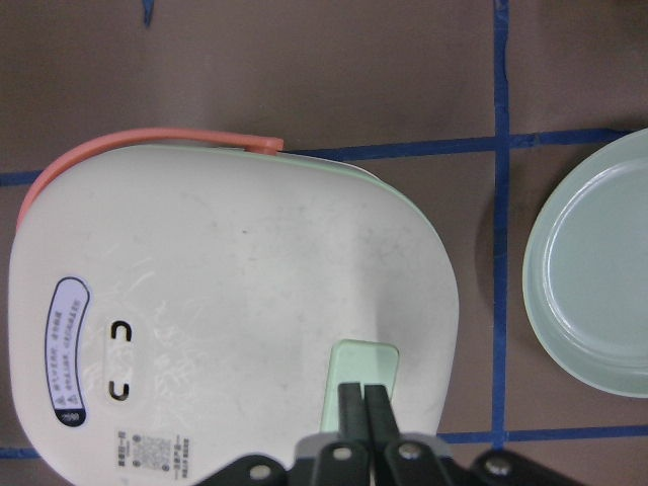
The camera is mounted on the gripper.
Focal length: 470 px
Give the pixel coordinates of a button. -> 367,358
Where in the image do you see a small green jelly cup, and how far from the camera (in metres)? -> small green jelly cup not found
